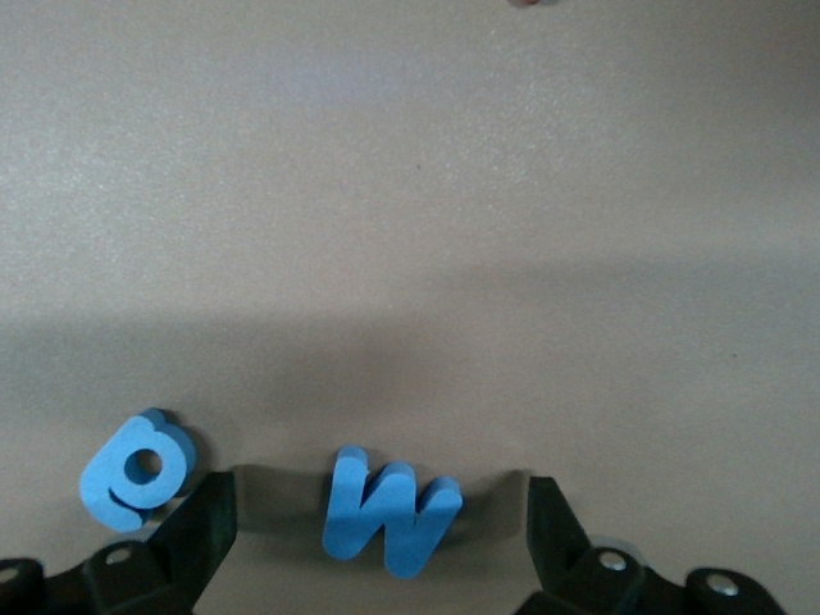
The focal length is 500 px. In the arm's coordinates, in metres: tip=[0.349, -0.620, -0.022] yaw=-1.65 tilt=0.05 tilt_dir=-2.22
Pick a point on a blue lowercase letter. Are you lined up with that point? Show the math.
Blue lowercase letter: at (137, 468)
Going straight down, the gripper lands at: (382, 500)
Offset right in the picture: about -0.070 m
Offset up in the picture: about 0.022 m
Picture right, in the arm's axes = (cos(yaw), sin(yaw)) = (cos(-1.65), sin(-1.65)) = (-0.079, -0.997)
Picture up, in the arm's axes = (-sin(yaw), cos(yaw)) = (0.997, -0.079)
Move = offset right * picture right + offset up * picture up = -0.070 * (-0.079, -0.997) + 0.022 * (0.997, -0.079) = (0.027, 0.068) m
New position = tip + move = (0.349, -0.620) + (0.027, 0.068) = (0.376, -0.552) m
Distance to move = sqrt(0.027^2 + 0.068^2) = 0.073 m
Lined up (within 0.02 m)? 0.073 >= 0.02, so no
